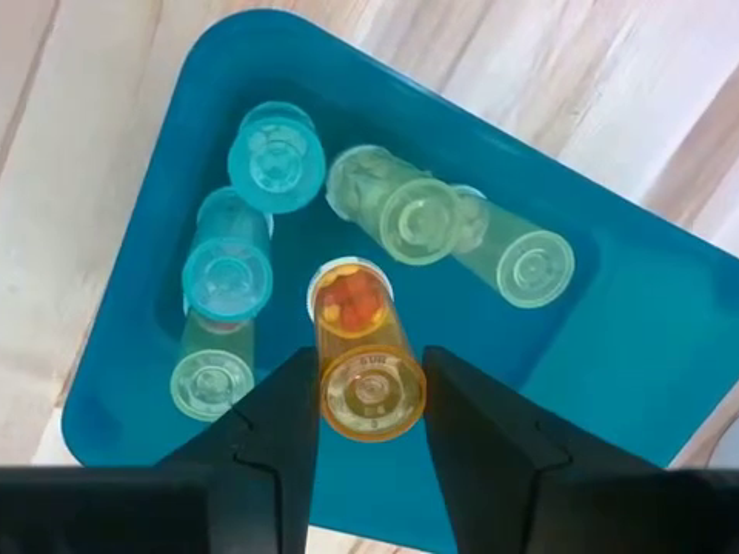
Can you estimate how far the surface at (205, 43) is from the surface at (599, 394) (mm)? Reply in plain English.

Taking depth into account, the surface at (599, 394) and the surface at (205, 43) are 189 millimetres apart.

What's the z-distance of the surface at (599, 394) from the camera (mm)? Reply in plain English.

The camera sees the surface at (599, 394) at a depth of 206 millimetres.

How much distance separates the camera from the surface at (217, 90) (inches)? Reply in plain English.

Relative to the camera, the surface at (217, 90) sits at a depth of 4.1 inches.

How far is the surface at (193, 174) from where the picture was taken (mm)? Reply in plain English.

The range from the camera to the surface at (193, 174) is 113 millimetres.

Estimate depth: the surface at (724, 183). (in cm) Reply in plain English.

The distance between the lens and the surface at (724, 183) is 22.3 centimetres.

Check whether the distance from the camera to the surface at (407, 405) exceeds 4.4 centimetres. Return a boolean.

true

